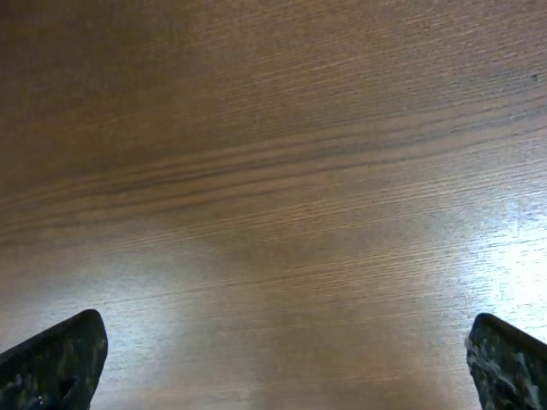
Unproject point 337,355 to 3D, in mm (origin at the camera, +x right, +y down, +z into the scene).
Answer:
(53, 122, 298)

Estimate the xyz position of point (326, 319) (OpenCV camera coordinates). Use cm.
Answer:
(4.2, 8.9, 28.8)

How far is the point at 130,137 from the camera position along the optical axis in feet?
0.858

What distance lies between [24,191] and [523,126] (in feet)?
1.164

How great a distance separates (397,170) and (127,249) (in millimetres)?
211

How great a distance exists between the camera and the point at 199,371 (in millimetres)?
325

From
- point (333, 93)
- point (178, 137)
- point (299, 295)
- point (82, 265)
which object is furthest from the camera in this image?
point (82, 265)

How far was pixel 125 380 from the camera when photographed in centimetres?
34.2

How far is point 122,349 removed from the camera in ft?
1.080

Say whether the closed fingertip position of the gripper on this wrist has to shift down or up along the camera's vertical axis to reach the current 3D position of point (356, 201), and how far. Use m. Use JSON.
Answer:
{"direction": "up", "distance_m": 0.037}

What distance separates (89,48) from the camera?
245 millimetres

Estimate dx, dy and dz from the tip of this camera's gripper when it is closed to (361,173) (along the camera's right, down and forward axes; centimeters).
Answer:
(5.6, -5.5, 15.0)

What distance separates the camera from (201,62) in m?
0.237

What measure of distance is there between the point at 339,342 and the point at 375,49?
0.711 feet

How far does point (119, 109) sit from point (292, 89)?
120 mm

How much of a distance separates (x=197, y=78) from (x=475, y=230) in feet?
0.696

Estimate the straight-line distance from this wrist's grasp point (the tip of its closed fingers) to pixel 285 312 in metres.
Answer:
0.203

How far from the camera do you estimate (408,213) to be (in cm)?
25.0

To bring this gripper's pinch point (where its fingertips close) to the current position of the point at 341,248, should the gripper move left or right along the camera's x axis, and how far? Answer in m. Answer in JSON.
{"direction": "right", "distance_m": 0.046}

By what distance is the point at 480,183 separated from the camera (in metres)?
0.236

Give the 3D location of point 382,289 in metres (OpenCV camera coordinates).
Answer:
(0.081, 0.063, 0.272)

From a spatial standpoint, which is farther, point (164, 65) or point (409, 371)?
point (409, 371)

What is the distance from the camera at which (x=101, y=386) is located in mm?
349

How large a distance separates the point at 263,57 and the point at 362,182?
103 millimetres

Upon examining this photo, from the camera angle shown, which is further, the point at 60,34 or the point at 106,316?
the point at 106,316

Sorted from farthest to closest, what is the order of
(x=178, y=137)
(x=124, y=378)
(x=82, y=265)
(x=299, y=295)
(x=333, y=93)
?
(x=124, y=378) > (x=82, y=265) > (x=299, y=295) > (x=178, y=137) > (x=333, y=93)

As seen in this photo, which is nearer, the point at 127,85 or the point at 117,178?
the point at 127,85
